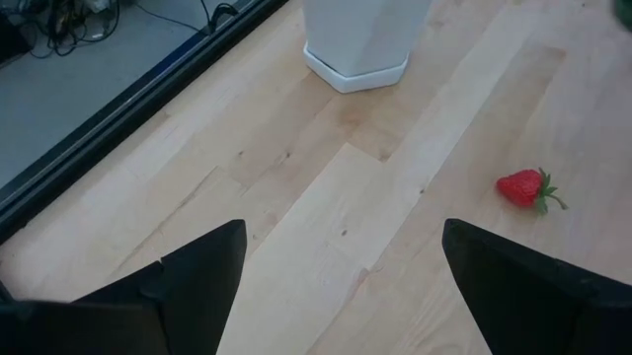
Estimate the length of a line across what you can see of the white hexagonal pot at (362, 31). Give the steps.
Physical size ≈ 11.5 cm
Opposite edges: (305, 46), (412, 46)
Size in pixels = 412 − 305 = 107 px
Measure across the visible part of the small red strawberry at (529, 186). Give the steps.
Physical size ≈ 3.2 cm
Opposite edges: (526, 170), (534, 206)
Size in pixels = √((534 − 526)² + (206 − 170)²) = 37 px
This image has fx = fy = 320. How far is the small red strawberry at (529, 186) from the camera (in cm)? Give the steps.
Depth = focal length × physical size ÷ size in pixels = 320 × 3.2 ÷ 37 = 27.7 cm
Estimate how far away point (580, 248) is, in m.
0.273
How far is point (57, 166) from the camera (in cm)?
33.5
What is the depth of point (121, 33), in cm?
188.1
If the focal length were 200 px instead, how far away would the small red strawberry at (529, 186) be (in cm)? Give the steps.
Depth = focal length × physical size ÷ size in pixels = 200 × 3.2 ÷ 37 = 17.3 cm
